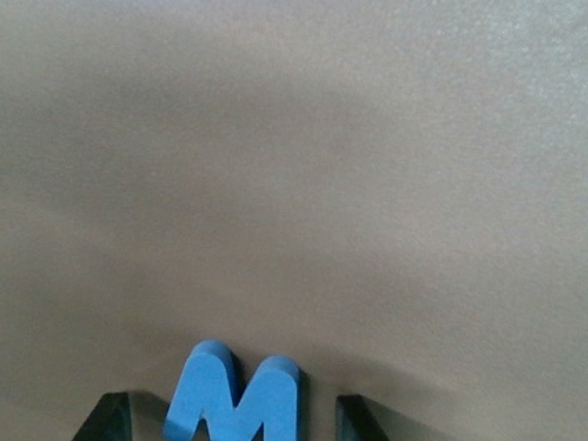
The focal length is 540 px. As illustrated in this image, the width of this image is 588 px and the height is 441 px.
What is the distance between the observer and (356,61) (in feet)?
0.412

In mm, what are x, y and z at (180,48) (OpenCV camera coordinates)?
(-28, -42, 128)

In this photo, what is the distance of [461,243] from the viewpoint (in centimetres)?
13.4

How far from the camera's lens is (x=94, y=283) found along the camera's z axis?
0.482 ft

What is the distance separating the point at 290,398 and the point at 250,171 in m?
0.060

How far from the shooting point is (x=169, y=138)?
0.441ft

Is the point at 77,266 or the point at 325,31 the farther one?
the point at 77,266

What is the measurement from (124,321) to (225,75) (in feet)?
0.243

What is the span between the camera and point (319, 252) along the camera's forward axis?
0.139 metres

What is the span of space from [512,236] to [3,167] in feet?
0.438

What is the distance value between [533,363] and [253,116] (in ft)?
0.315

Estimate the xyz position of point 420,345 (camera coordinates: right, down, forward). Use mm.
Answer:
(33, 33, 143)

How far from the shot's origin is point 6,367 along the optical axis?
6.19 inches

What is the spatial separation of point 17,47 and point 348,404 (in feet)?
0.416

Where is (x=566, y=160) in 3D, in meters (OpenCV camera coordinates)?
(0.064, -0.014, 0.127)

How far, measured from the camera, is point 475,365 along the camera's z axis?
0.468 feet

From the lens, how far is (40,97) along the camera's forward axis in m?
0.134

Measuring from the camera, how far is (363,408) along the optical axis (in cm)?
14.2

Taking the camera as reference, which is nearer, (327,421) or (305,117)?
(305,117)

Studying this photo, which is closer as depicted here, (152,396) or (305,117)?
(305,117)
